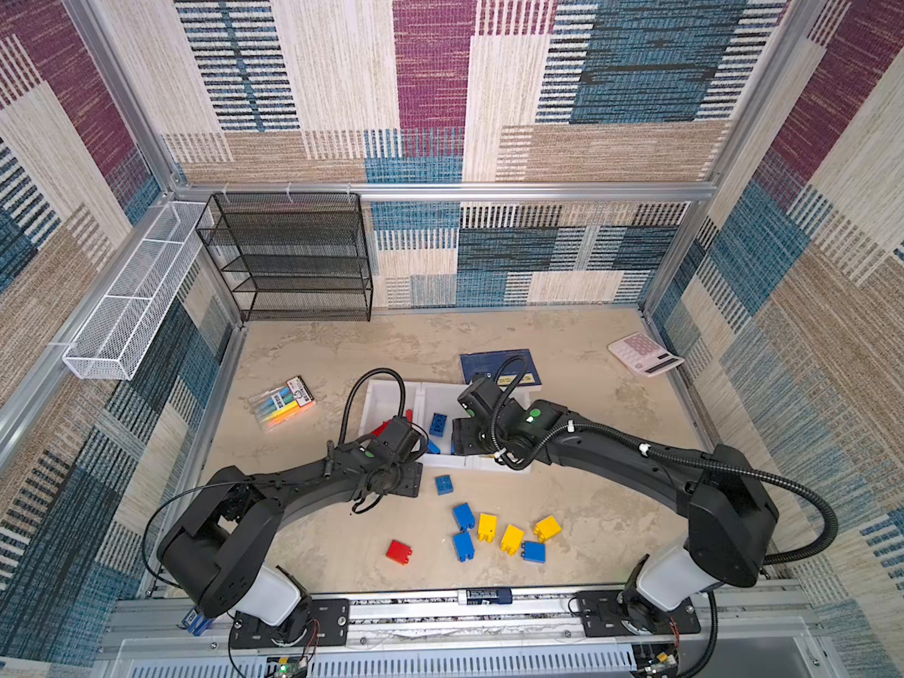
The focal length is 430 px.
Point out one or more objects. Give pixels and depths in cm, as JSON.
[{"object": "blue small lego brick", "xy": [444, 483], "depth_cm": 89.3}, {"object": "yellow lego brick", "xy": [512, 538], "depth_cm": 81.5}, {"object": "blue lego brick", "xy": [465, 550], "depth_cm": 80.4}, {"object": "pink calculator", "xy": [650, 358], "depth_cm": 108.8}, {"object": "blue lego brick", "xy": [463, 513], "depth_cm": 84.9}, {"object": "yellow lego brick", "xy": [548, 529], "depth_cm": 82.3}]
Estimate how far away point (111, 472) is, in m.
0.771
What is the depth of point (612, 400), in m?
1.034
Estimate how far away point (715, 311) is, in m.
0.984
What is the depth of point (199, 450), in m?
1.013
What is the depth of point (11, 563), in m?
0.584
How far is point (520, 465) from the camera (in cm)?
58.8
